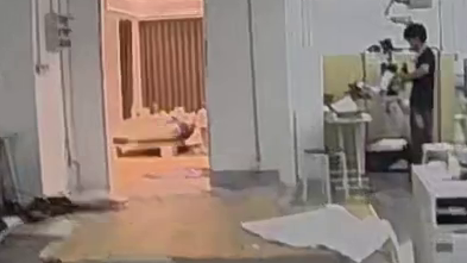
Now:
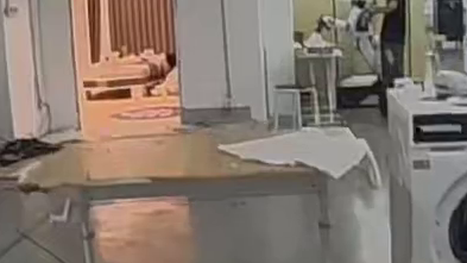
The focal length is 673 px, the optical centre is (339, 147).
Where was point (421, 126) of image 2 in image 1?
[443, 209]
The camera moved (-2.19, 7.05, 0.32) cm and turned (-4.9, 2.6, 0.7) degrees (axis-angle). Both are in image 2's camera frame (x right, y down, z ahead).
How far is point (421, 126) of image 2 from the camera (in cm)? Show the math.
Same point in image 1: (443, 209)
Lens distortion: small
Corrected for the turn = (443, 209) rotated by (4.9, -2.6, -0.7) degrees = (412, 150)
Shift in y = 150 − 126 = 24 px
Pixels from centre = 150 − 147 = 3 px
Depth = (focal length × move down − pixels from centre × move ahead) ÷ shift = (673 × 7.05 − 3 × 0.32) ÷ 24 = (4744.65 − 0.96) ÷ 24 = 4743.69 ÷ 24 = 197.7 cm
